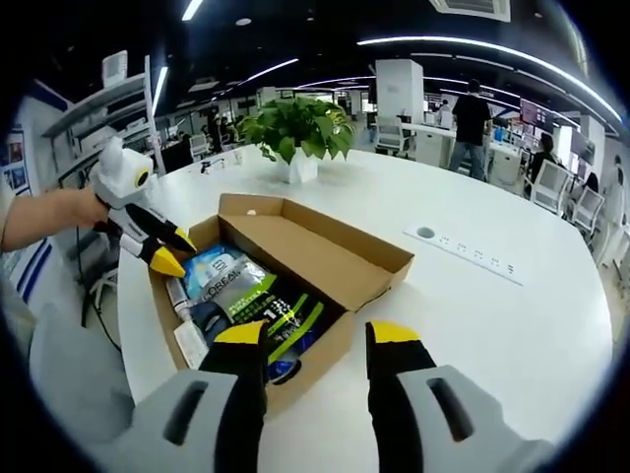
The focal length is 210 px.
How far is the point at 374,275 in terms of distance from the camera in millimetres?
272

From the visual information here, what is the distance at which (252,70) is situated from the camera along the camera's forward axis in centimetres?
433.1

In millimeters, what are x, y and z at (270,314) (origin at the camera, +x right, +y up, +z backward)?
(-47, -84, -199)

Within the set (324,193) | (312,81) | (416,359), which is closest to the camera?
(416,359)

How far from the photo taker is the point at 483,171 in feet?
6.094

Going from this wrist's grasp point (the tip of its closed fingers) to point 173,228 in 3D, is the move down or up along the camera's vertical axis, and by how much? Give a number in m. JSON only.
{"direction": "up", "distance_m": 0.063}

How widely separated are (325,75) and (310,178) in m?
6.245

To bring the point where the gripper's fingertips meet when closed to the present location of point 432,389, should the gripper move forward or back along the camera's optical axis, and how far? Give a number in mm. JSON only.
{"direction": "back", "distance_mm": 82}

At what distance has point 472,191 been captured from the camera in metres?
0.578

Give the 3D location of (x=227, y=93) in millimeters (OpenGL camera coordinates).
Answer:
(-2817, 4490, -5118)

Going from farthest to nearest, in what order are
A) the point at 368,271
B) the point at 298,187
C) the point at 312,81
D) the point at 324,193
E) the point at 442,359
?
1. the point at 312,81
2. the point at 298,187
3. the point at 324,193
4. the point at 368,271
5. the point at 442,359

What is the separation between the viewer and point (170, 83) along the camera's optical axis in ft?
10.895

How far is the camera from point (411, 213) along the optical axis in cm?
47.4

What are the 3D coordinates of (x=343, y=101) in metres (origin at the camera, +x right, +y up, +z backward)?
(0.837, 4.014, -5.418)

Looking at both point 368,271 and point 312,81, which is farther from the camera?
point 312,81

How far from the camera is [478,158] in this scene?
1816 millimetres

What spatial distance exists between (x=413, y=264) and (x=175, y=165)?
284.5cm

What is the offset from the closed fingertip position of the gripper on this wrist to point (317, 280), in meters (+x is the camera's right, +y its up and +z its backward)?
(-0.010, 0.007, -0.082)

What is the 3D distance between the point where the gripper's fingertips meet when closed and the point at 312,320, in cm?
6.2

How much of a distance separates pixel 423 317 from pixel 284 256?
20.5 cm

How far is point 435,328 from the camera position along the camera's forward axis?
22.2 centimetres

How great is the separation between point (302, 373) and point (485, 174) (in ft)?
9.492

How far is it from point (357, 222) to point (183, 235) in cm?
35.0

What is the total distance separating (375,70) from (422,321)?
6.092m

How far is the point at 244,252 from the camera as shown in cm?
30.8

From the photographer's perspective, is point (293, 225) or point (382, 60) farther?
point (382, 60)

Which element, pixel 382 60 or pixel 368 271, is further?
pixel 382 60
